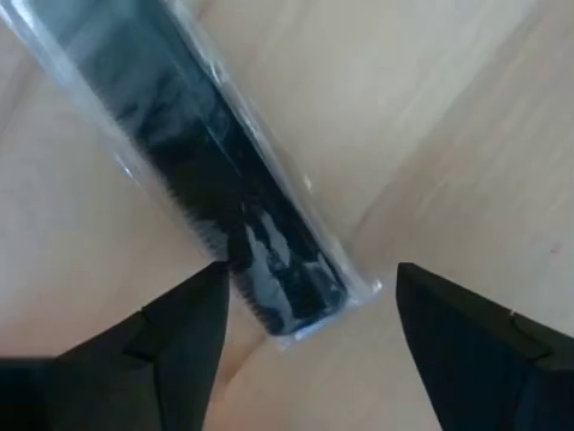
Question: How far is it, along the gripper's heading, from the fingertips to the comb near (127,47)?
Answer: 0.5 in.

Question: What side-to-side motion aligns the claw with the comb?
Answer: 2.0 in left.

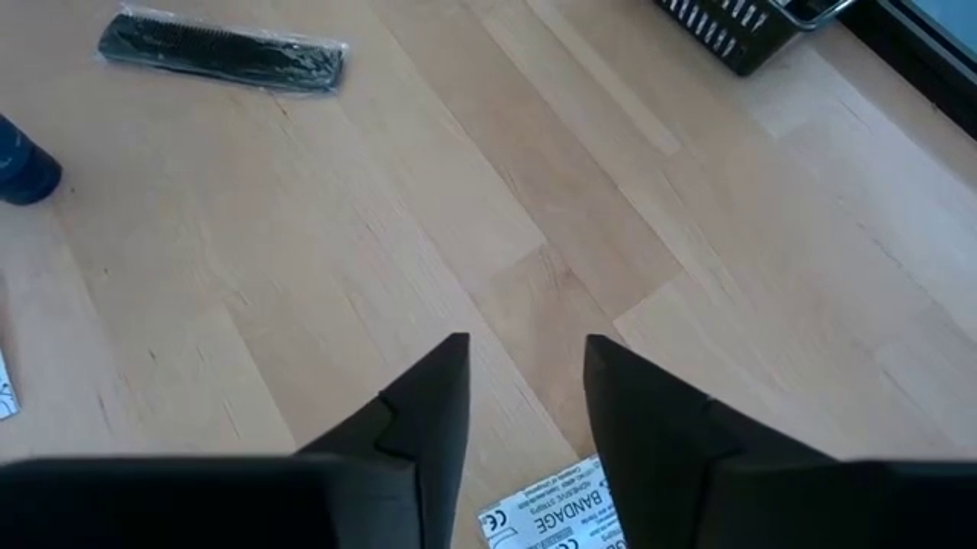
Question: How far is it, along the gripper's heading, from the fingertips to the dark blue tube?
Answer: 4.9 in.

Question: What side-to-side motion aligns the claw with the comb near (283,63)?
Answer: 4.7 in left.

